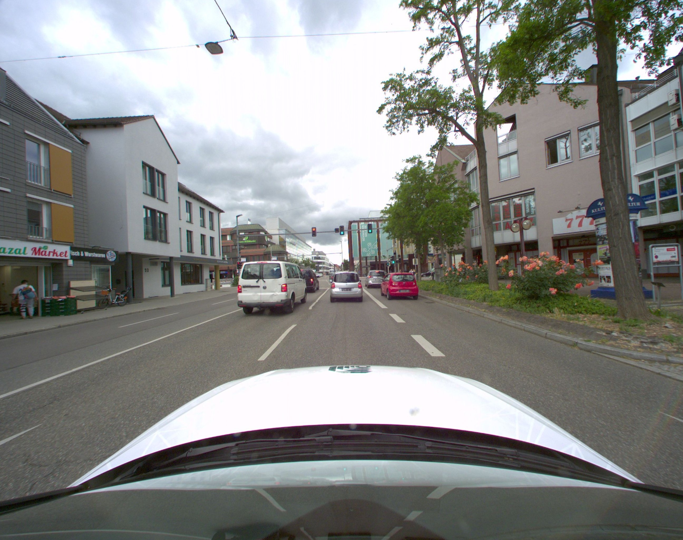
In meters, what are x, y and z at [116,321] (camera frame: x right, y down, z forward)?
(-9.28, 2.11, 10.34)

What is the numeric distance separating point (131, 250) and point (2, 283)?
215 inches

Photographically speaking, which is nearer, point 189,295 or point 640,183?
point 640,183

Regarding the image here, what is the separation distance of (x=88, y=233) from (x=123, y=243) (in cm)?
265

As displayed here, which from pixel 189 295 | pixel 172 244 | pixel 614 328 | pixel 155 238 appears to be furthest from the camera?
pixel 189 295

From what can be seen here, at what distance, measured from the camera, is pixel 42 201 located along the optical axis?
11800 mm

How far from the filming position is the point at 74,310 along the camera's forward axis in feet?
41.0

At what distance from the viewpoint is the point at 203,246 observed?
30.4 m

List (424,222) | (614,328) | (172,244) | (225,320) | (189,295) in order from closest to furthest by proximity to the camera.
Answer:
(614,328)
(225,320)
(424,222)
(172,244)
(189,295)

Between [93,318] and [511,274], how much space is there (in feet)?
55.1

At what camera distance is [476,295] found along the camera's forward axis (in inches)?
432

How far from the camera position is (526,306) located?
8046 mm

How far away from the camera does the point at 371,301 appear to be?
1300 centimetres

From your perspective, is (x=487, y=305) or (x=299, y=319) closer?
(x=299, y=319)

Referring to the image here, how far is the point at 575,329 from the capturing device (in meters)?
5.43

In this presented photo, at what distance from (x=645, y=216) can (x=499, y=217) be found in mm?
8339

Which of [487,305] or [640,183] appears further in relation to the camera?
[640,183]

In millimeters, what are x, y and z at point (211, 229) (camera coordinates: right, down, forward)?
(-17170, -4890, 32632)

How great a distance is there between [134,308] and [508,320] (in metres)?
18.3

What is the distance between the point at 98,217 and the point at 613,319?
82.1 ft

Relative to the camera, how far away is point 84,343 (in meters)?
6.32

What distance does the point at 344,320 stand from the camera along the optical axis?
7847 mm

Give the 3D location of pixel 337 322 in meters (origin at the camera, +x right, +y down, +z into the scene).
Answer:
(-0.27, 1.57, 7.59)
